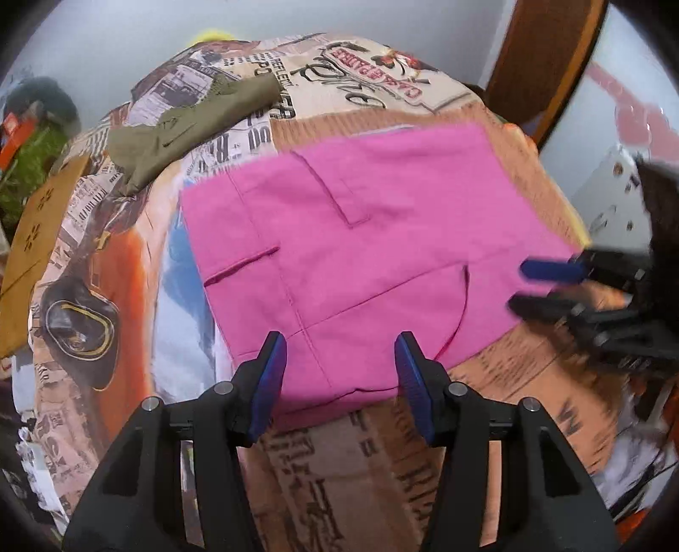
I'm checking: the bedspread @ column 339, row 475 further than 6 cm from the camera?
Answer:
yes
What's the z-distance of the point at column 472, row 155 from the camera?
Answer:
Approximately 25.2 cm.
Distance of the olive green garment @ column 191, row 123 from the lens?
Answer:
Maybe 30.0 cm.
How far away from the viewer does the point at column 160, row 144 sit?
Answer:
Roughly 29.7 cm from the viewpoint.
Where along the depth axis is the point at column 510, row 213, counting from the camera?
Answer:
About 20.6 cm from the camera.
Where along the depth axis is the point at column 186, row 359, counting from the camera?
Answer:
Its depth is about 12.4 cm.
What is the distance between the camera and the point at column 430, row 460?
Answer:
The depth is 8.7 cm.
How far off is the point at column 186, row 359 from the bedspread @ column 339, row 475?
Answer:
approx 10.2 cm
